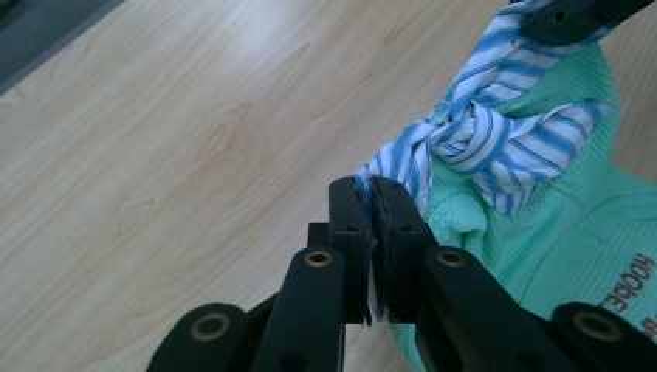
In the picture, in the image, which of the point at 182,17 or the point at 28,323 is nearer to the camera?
the point at 28,323

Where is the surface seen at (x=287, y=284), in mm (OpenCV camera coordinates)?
(-8, 18, 63)

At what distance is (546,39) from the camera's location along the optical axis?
0.10 m

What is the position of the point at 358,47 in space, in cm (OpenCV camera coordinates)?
(2.4, -11.2, 27.0)

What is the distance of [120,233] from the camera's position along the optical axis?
223 millimetres

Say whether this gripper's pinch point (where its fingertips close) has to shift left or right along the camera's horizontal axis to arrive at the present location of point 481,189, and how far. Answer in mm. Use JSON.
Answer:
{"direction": "right", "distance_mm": 44}

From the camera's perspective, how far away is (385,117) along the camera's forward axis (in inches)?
9.49

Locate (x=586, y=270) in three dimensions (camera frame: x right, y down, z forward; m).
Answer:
(0.139, 0.045, 0.180)

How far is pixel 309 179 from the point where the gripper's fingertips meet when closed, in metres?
0.12

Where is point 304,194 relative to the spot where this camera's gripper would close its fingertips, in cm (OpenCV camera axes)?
(-2.6, -0.2, 10.9)

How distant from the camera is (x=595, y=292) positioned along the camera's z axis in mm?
177

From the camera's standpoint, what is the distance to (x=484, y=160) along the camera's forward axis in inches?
3.98

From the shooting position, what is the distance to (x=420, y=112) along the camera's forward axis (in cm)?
24.0

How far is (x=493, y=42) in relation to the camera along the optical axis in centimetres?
10.1

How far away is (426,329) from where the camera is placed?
0.07 meters

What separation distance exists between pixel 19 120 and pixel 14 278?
134mm

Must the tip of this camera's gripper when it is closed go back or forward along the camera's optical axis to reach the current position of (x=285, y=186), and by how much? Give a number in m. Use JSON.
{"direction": "forward", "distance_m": 0.113}

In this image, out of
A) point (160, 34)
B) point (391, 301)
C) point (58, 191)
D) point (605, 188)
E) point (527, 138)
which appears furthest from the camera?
point (160, 34)

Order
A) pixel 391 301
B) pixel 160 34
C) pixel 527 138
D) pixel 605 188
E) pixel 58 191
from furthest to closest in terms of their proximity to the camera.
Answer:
pixel 160 34 → pixel 58 191 → pixel 605 188 → pixel 527 138 → pixel 391 301

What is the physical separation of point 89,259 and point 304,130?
0.17 meters

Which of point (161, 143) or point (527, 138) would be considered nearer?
point (527, 138)

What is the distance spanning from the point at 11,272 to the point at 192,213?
0.405ft

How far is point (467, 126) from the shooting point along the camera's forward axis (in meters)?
0.10

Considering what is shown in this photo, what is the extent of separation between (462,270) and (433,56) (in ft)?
0.77

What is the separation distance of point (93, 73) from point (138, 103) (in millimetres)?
59

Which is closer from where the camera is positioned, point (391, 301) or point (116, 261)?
point (391, 301)

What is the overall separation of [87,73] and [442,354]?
34.3 cm
